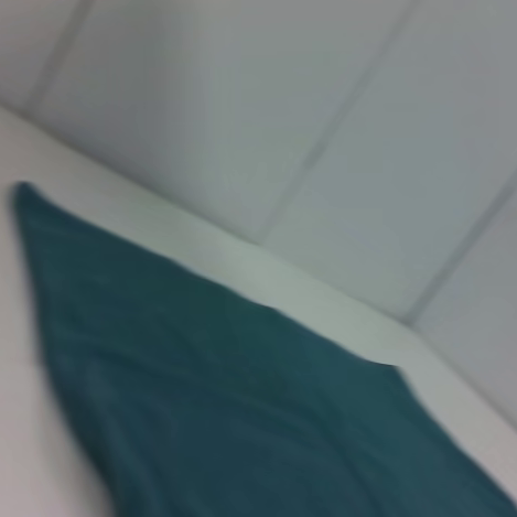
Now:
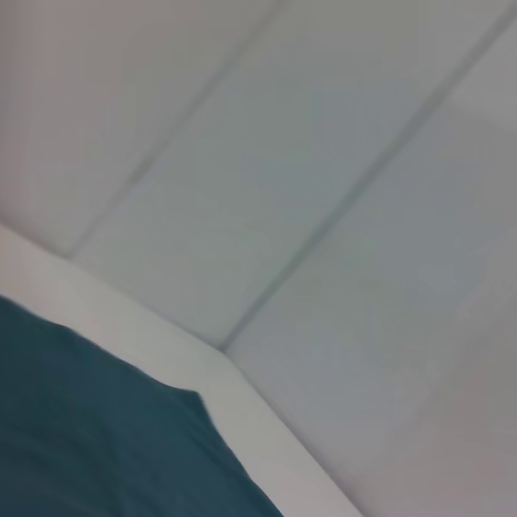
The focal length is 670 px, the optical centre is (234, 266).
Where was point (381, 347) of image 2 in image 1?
out of view
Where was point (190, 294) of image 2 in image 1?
[372, 271]
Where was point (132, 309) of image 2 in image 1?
[320, 288]
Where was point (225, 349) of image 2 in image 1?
[411, 324]
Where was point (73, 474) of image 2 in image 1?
[310, 439]
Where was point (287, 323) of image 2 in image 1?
[475, 294]
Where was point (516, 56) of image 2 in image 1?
out of view
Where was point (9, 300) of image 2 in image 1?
[224, 287]
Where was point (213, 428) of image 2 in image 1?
[416, 399]
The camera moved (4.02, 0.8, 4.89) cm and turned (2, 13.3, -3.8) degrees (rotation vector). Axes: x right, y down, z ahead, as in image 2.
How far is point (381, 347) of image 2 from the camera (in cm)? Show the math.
In image 1: out of view, so can't triangulate
Depth ≈ 109.3 cm
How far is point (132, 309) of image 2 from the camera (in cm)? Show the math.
In image 1: (320, 288)
Lens distortion: small
Corrected for the turn = (320, 288) rotated by (-2, -13.3, 3.8) degrees = (161, 312)
Parallax in x = 161 − 132 = 29 px
Pixels from centre = 161 − 234 = -73 px
Depth = (focal length × move right − pixels from centre × move ahead) / parallax = (670 × 4.02 − (-73) × 4.89) / 29 = (2693.4 − (-356.97)) / 29 = 3050.37 / 29 = 105.2 cm
